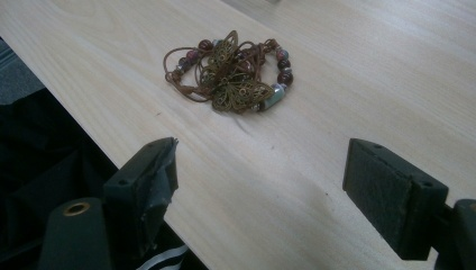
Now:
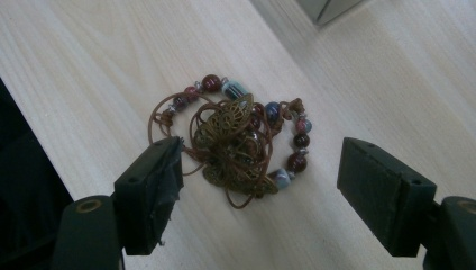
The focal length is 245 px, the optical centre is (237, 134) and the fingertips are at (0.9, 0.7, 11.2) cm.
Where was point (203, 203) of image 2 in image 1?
[217, 128]
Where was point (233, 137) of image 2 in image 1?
[229, 66]
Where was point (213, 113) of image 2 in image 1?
[210, 57]
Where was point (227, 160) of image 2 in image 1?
[228, 84]
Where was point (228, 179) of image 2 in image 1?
[233, 99]
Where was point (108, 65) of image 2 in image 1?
[125, 57]
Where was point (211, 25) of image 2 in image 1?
[198, 17]
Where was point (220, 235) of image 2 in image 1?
[237, 150]
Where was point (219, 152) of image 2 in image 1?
[221, 81]
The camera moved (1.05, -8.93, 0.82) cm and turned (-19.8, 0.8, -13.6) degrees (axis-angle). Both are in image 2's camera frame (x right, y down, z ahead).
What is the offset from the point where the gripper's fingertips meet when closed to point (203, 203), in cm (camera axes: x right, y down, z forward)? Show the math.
In image 1: (217, 128)
Lens distortion: small
Without the rotation = (217, 128) rotated by (19.8, -0.8, 13.6) degrees = (225, 34)
Shift in y = 34 - 203 = -169 px
Pixels from centre = 34 - 134 = -100 px
Depth = (focal length * move down - pixels from centre * move ahead) / shift = (245 * (-8.93) - (-100) * 0.82) / (-169) = (-2187.85 - (-82)) / (-169) = -2105.85 / (-169) = 12.5 cm
Right of the camera = (x - centre x) * depth / focal length = (203 - 237) * 12.5 / 245 = -1.7 cm
Down from the camera = (y - centre y) * depth / focal length = (203 - 134) * 12.5 / 245 = 3.5 cm
Offset = (right, down, depth) - fingertips = (-1.7, 3.5, 12.5) - (0.9, 0.7, 11.2) = (-2.6, 2.8, 1.3) cm
If I closed now, would that point be between the fingertips? no
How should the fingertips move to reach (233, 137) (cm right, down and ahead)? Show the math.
In image 1: (229, 66)
Lens distortion: small
Without the rotation = (229, 66) rotated by (19.8, -0.8, 13.6) degrees = (254, -39)
Shift in y = -39 - 137 = -176 px
Pixels from centre = -39 - 134 = -173 px
Depth = (focal length * move down - pixels from centre * move ahead) / shift = (245 * (-8.93) - (-173) * 0.82) / (-176) = (-2187.85 - (-141.86)) / (-176) = -2045.99 / (-176) = 11.6 cm
Right of the camera = (x - centre x) * depth / focal length = (233 - 237) * 11.6 / 245 = -0.2 cm
Down from the camera = (y - centre y) * depth / focal length = (137 - 134) * 11.6 / 245 = 0.1 cm
Offset = (right, down, depth) - fingertips = (-0.2, 0.1, 11.6) - (0.9, 0.7, 11.2) = (-1.1, -0.6, 0.4) cm
If I closed now, would that point be between the fingertips? maybe
